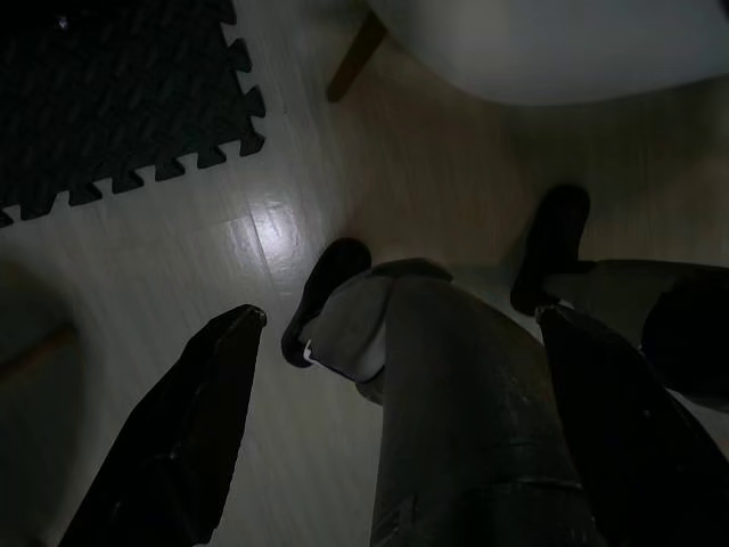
- Along the viewing direction, how far away is pixel [276, 263]?
1. 62.3 cm
2. 33.6 cm
- 1. 62.3 cm
- Along the viewing direction, how far away is pixel [57, 120]?
1. 30.1 cm
2. 100.2 cm
3. 182.8 cm
4. 55.0 cm
- 4. 55.0 cm
- Along the viewing direction, how far away is pixel [41, 247]?
1. 59.4 cm
2. 40.4 cm
- 1. 59.4 cm
- Along the viewing direction, how far away is pixel [65, 226]?
1. 58.9 cm
2. 82.9 cm
3. 41.9 cm
- 1. 58.9 cm
- Along the viewing direction, how far away is pixel [153, 354]?
1. 95.1 cm
2. 64.0 cm
- 2. 64.0 cm
- Along the viewing direction, how far away is pixel [89, 145]?
1. 16.3 cm
2. 55.8 cm
3. 30.2 cm
4. 103.2 cm
- 2. 55.8 cm
- depth from camera for pixel [84, 141]
1. 55.7 cm
2. 83.7 cm
3. 37.1 cm
4. 125.7 cm
- 1. 55.7 cm
- How far apart are pixel [153, 354] and pixel [41, 247] in real space, point to point?
1. 9.8 cm
2. 19.5 cm
3. 13.8 cm
4. 7.0 cm
- 2. 19.5 cm
